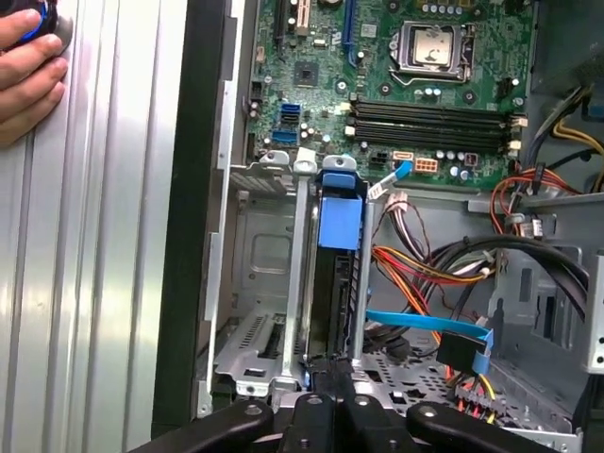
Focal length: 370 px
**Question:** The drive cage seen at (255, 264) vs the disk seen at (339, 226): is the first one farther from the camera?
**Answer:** Yes

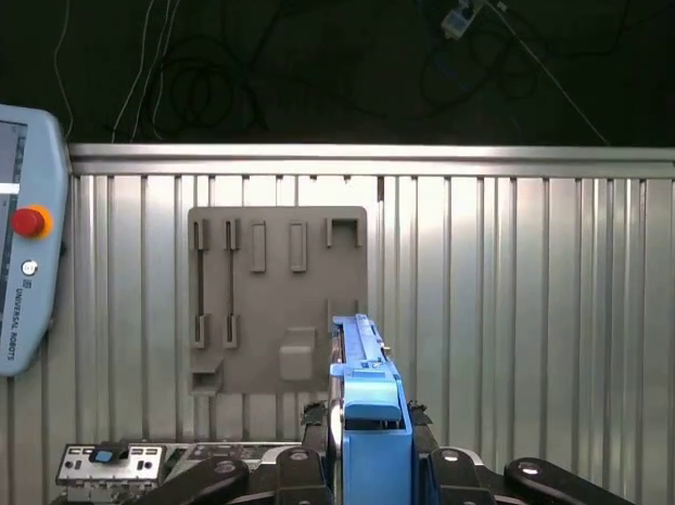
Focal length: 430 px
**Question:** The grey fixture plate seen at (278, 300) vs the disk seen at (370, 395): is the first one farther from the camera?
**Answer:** Yes

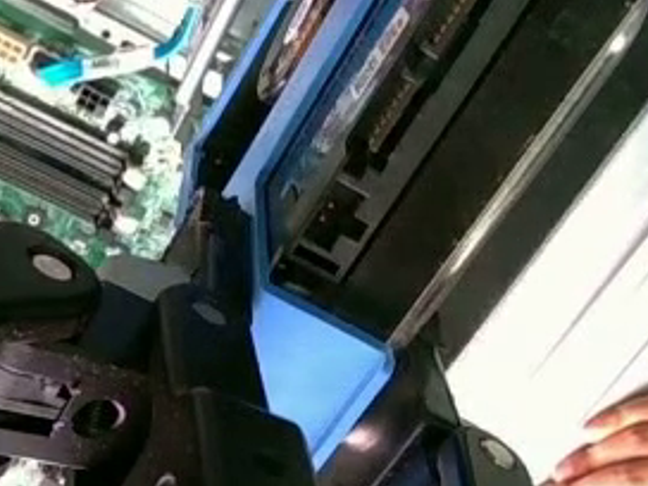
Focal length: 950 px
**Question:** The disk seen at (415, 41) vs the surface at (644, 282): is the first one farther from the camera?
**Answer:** No

